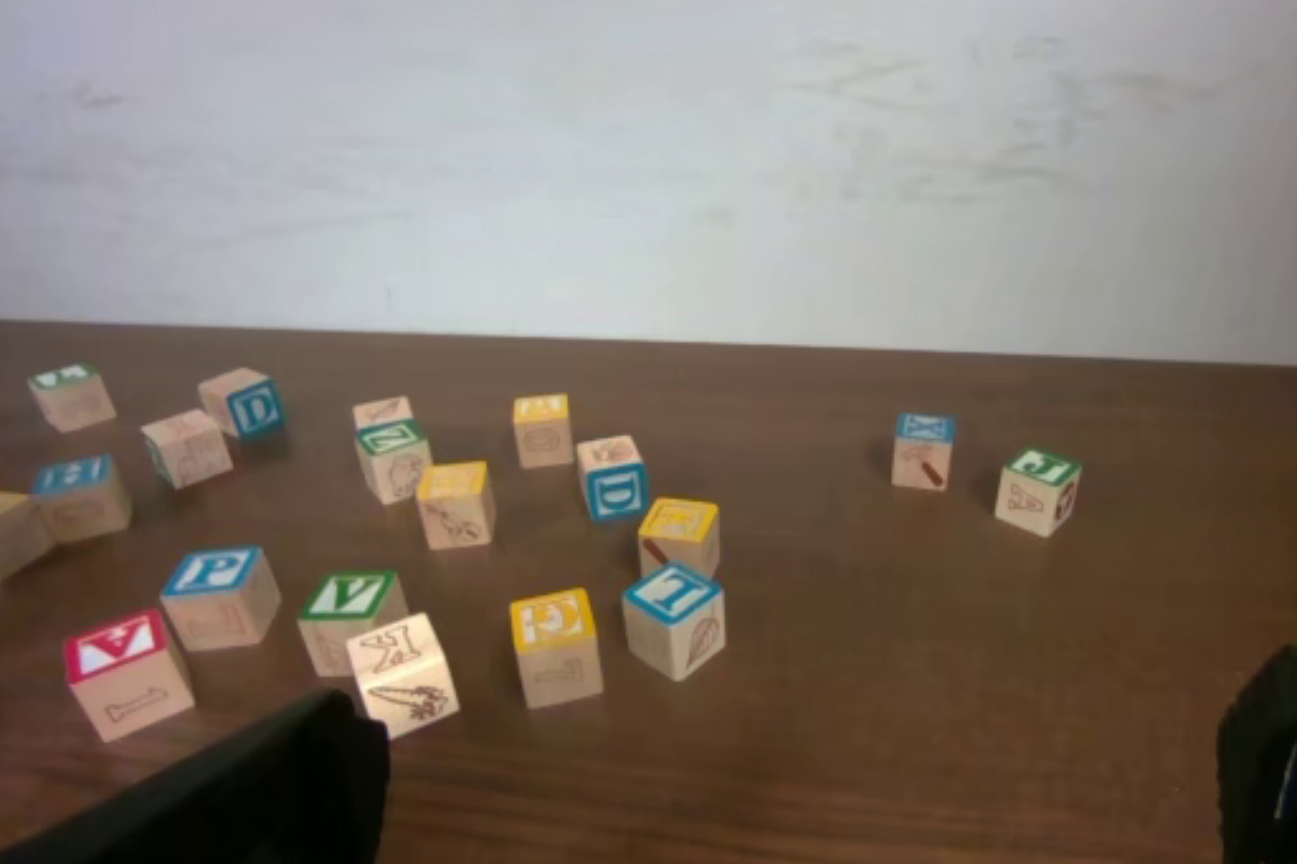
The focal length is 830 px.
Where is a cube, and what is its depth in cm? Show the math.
Pixel: (125, 667)
Edges: (106, 626), (146, 722)
Apparent size = √((146 - 106)² + (722 - 626)²) = 104 px
Real size ≈ 4.0 cm
Distance = focal length · real size / apparent size = 830 · 4.0 / 104 = 31.9 cm
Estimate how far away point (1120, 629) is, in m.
0.36
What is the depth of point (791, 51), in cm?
54.2
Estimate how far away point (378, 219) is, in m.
0.62
